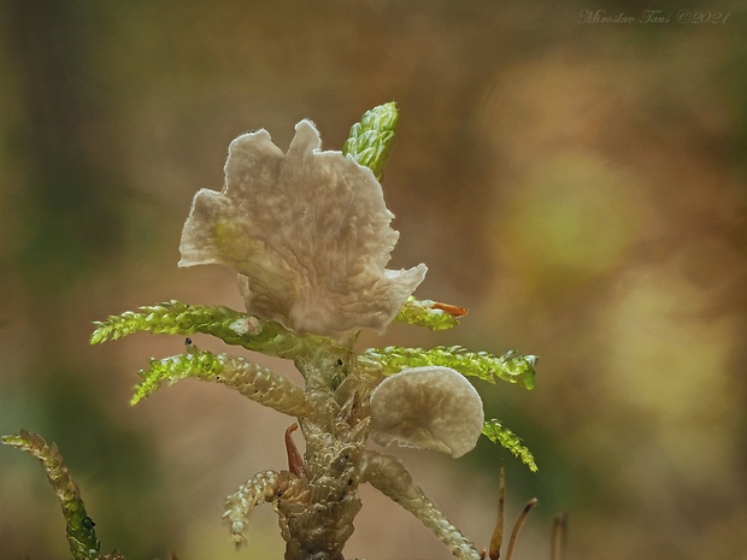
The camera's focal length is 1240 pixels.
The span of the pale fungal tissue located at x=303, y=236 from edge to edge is 1 centimeter.
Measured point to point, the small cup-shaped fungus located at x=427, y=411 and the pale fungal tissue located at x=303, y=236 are 1 centimeter apart.
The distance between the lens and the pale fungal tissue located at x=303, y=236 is 6 centimeters.
